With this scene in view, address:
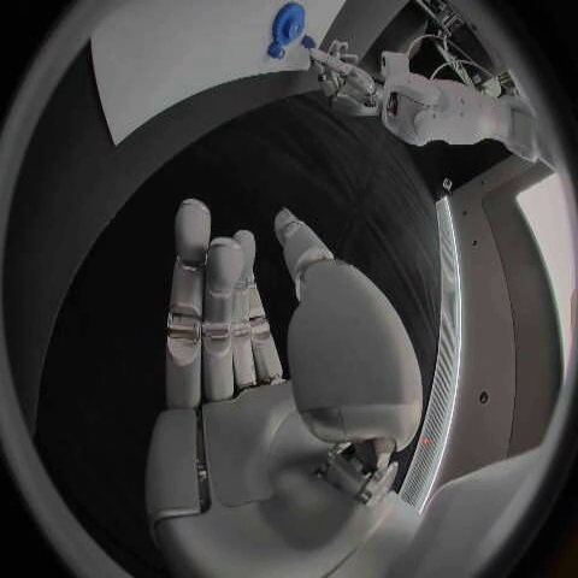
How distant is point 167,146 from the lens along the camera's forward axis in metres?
0.15

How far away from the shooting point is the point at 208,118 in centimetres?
17.5

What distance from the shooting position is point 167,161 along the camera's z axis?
168mm

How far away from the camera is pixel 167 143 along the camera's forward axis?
14.6 centimetres

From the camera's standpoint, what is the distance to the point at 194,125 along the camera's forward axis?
0.16 m

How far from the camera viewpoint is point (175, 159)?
6.96 inches

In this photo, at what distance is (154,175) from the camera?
160mm
